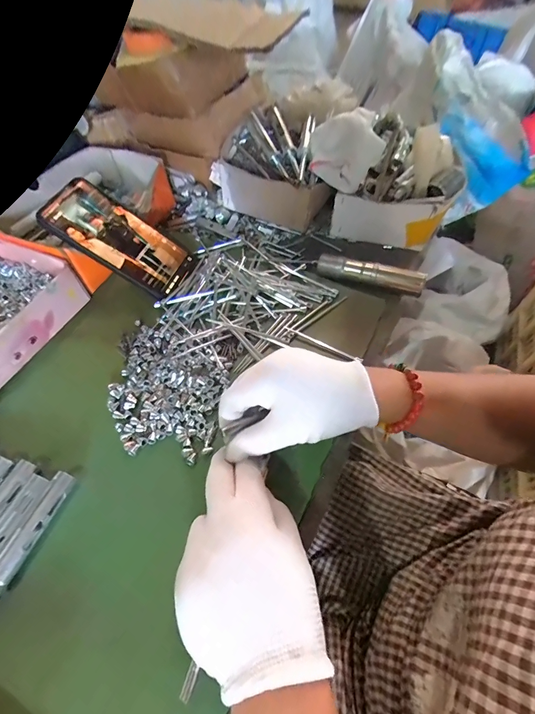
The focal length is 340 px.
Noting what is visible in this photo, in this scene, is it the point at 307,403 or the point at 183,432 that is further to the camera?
the point at 183,432

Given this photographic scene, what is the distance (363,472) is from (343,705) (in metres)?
0.216

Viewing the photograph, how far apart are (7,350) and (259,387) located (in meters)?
0.257

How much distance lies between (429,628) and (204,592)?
169 mm

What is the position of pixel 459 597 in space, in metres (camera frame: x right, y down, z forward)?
(0.129, 0.162, 0.230)

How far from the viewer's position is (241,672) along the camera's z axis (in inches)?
7.28

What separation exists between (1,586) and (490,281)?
90.9cm

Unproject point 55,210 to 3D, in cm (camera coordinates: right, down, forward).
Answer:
(-22.0, -15.3, 35.6)

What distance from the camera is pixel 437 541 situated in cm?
36.4

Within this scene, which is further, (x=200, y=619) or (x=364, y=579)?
(x=364, y=579)

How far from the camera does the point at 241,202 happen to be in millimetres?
451

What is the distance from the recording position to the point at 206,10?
1.990ft

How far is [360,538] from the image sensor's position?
398 mm

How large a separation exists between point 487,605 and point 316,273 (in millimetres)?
331

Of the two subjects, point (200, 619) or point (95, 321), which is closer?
point (200, 619)

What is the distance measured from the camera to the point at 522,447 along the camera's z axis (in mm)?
289

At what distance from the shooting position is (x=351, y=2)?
203.5 centimetres

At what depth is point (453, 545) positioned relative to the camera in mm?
354

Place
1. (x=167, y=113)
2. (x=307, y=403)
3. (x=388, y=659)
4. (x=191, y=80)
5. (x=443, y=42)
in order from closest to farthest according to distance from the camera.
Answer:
(x=307, y=403) → (x=388, y=659) → (x=191, y=80) → (x=167, y=113) → (x=443, y=42)

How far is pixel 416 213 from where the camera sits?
399 mm

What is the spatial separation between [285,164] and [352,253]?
143mm

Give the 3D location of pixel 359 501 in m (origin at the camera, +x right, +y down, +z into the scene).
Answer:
(0.109, 0.172, 0.407)

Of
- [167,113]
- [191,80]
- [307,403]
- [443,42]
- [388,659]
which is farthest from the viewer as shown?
[443,42]
